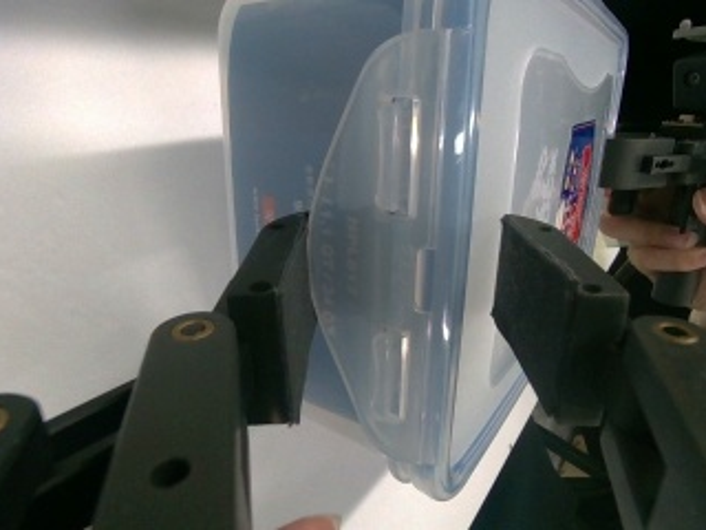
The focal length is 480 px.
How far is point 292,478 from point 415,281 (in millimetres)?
90

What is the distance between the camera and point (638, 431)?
0.07 m

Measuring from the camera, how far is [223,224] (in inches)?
6.31

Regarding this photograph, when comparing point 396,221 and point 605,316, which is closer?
point 605,316

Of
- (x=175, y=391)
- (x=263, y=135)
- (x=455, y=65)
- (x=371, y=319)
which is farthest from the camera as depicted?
(x=263, y=135)

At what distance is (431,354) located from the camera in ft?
0.33

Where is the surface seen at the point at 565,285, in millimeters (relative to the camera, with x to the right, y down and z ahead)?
(36, 4, 79)

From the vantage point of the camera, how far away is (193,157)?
159 millimetres

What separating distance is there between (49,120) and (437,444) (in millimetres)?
129

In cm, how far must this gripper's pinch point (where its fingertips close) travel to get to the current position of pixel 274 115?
4.8

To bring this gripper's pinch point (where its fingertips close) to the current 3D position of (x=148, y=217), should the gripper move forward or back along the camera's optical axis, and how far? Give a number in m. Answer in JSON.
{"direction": "forward", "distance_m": 0.035}

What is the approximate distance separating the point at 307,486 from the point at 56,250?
0.10 meters

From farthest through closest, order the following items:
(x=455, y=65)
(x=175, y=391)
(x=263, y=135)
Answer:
(x=263, y=135) > (x=455, y=65) > (x=175, y=391)

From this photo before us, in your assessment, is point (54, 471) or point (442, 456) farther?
point (442, 456)

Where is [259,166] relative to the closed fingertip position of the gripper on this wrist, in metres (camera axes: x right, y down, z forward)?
(-0.035, -0.022, 0.026)

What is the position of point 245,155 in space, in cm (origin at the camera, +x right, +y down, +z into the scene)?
(-3.0, -3.0, 13.5)

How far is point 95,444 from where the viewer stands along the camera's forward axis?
69 millimetres

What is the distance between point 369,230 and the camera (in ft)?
0.33

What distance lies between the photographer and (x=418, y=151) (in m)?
0.09

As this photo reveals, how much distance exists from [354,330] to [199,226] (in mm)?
70

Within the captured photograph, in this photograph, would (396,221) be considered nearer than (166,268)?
Yes

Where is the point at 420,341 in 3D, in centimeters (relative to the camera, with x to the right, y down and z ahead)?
(1.4, 1.6, 9.9)

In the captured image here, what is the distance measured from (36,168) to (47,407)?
0.06 metres

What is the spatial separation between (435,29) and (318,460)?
135mm

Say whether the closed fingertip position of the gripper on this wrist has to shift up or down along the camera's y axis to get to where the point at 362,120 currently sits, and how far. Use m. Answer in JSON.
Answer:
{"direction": "up", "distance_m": 0.024}

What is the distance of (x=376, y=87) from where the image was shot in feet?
0.30

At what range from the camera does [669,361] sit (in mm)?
62
